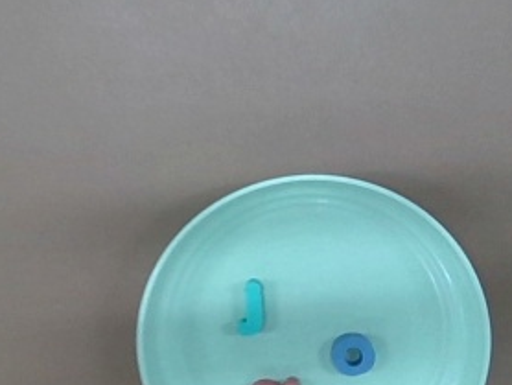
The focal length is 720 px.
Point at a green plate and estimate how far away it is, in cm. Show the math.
Location: (347, 258)
Edge pixels: (139, 341), (488, 341)
Size in the image = 488 - 139 = 349 px
Physical size ≈ 19.5 cm
Distance = focal length * physical size / size in the image = 720 * 19.5 / 349 = 40.2 cm
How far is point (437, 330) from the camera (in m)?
0.414
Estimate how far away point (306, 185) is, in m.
0.390
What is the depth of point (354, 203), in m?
0.402
